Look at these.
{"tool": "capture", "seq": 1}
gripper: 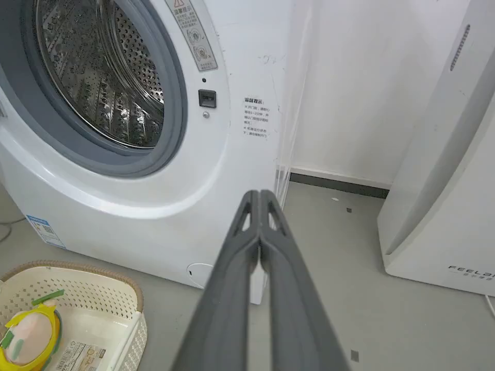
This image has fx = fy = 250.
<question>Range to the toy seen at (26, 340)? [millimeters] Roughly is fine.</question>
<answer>419 mm</answer>
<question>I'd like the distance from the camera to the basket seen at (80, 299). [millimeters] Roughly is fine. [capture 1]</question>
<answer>537 mm</answer>
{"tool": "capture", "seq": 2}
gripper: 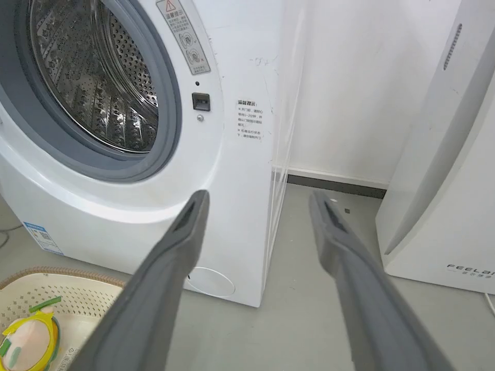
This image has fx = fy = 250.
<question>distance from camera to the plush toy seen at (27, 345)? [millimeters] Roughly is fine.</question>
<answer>419 mm</answer>
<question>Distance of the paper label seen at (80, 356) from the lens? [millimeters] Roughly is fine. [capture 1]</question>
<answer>501 mm</answer>
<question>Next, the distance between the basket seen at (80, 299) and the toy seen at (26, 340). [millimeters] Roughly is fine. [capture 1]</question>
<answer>121 mm</answer>
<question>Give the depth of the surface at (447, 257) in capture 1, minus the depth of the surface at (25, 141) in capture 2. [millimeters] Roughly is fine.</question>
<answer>78 mm</answer>
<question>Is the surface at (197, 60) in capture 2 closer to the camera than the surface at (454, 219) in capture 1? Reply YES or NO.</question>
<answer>YES</answer>
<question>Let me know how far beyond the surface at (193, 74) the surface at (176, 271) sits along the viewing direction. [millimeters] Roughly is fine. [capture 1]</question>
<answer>270 mm</answer>
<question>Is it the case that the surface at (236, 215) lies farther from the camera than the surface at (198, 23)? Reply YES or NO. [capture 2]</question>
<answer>YES</answer>
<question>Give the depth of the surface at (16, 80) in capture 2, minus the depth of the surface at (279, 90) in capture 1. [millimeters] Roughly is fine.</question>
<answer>153 mm</answer>
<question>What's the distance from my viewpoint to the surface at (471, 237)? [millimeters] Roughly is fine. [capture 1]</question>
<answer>496 mm</answer>
